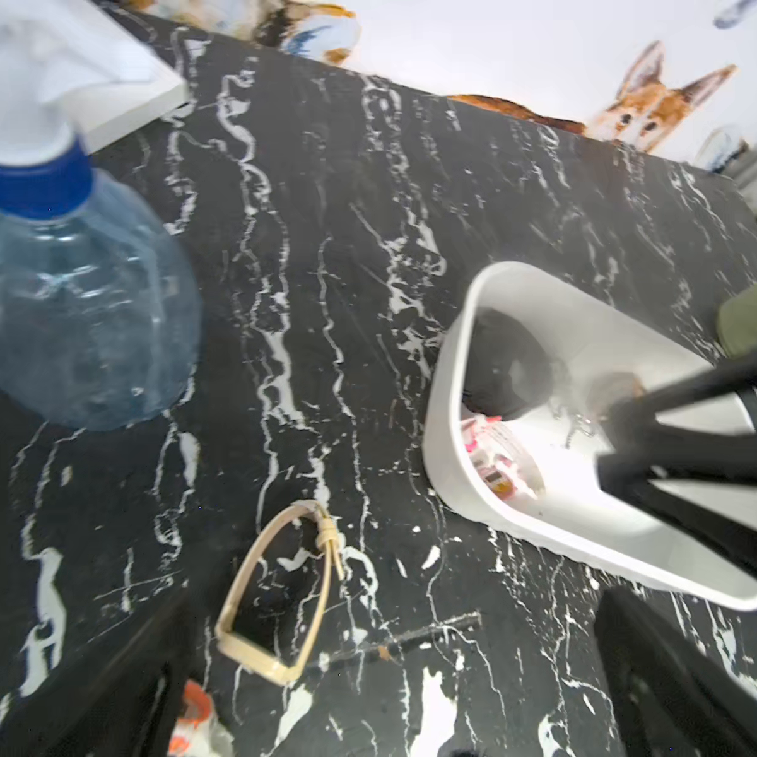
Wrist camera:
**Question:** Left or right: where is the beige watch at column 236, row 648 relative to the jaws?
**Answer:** left

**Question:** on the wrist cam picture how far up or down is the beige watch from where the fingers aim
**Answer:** 8.9 centimeters down

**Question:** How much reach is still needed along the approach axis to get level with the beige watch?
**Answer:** 4.6 centimeters

